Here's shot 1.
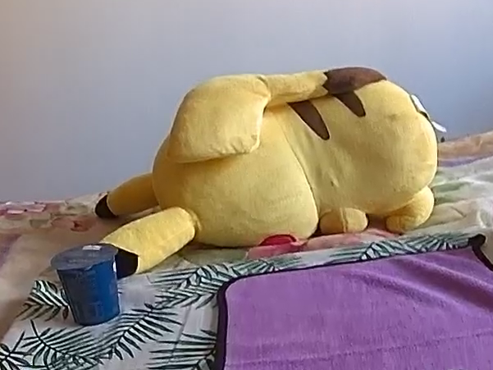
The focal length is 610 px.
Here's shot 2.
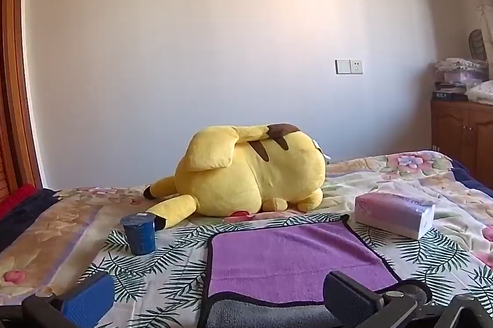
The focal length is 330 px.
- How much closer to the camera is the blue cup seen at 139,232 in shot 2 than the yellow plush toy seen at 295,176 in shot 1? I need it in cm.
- 19.8 centimetres
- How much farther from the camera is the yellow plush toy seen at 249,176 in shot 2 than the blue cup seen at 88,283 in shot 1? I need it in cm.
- 21.2 centimetres
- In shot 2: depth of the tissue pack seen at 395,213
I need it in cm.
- 55.9 centimetres
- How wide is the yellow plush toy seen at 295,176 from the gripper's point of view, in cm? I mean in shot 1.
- 21.3 centimetres
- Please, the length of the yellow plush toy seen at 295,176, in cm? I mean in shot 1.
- 38.1 centimetres
